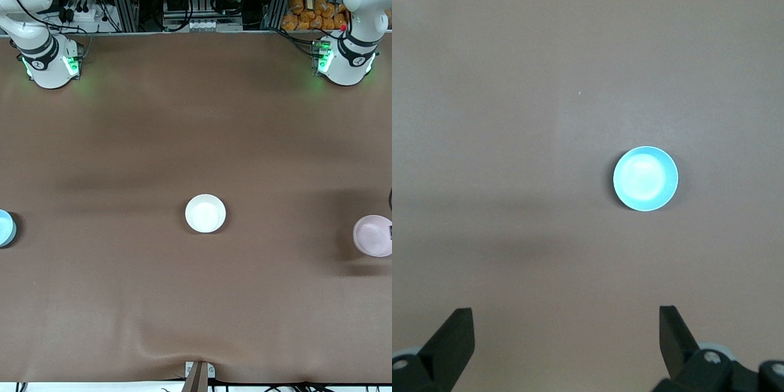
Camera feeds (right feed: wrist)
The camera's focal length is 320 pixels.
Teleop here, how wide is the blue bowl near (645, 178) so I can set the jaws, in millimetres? 125 millimetres.
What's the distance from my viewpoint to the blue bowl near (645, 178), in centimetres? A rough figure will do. 63 centimetres.
